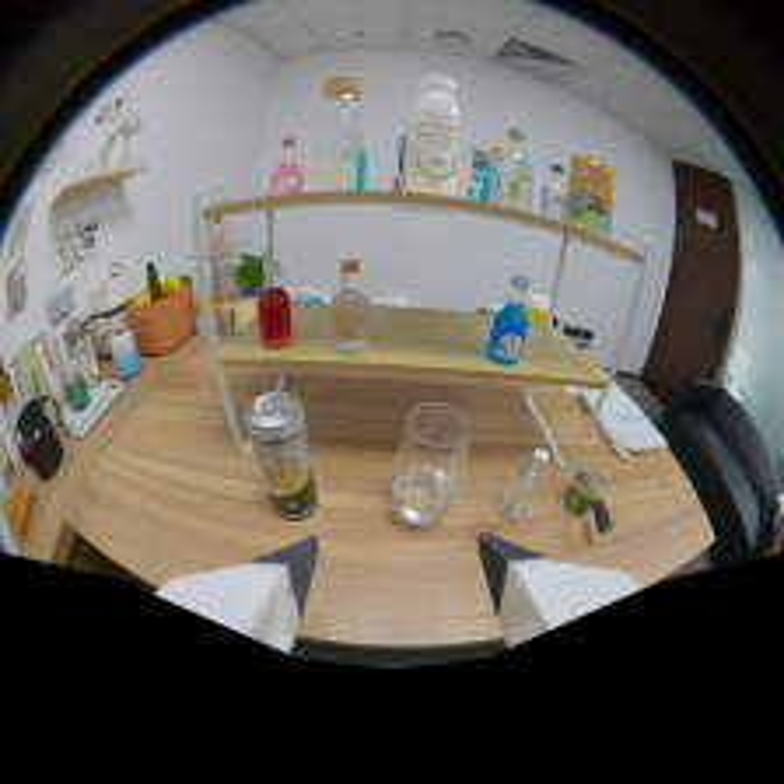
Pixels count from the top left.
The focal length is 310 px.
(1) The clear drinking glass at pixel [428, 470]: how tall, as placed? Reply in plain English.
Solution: I'd say 13.6 centimetres.
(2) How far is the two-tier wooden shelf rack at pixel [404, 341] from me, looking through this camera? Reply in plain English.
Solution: Around 36.3 centimetres.
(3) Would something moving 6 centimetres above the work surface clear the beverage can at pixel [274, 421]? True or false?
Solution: False
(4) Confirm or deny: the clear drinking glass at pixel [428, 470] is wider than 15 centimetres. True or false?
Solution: False
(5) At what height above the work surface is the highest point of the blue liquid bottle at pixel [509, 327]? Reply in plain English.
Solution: Its top is 25.3 centimetres up.
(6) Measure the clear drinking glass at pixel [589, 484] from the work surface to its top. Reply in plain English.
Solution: Its top is 5.6 centimetres up.
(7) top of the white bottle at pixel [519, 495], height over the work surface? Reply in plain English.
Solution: Its top is 9.9 centimetres up.
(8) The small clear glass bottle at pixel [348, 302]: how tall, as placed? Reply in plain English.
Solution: It's 25.0 centimetres tall.
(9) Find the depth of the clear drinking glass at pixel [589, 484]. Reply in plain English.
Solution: Approximately 32.0 centimetres.
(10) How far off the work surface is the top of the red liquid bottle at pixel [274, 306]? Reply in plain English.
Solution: It reaches 22.4 centimetres.
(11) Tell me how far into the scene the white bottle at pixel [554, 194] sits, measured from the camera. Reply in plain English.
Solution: Roughly 29.3 centimetres from the viewpoint.
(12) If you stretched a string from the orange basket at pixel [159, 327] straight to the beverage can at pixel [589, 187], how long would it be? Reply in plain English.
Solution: My estimate is 88.2 centimetres.
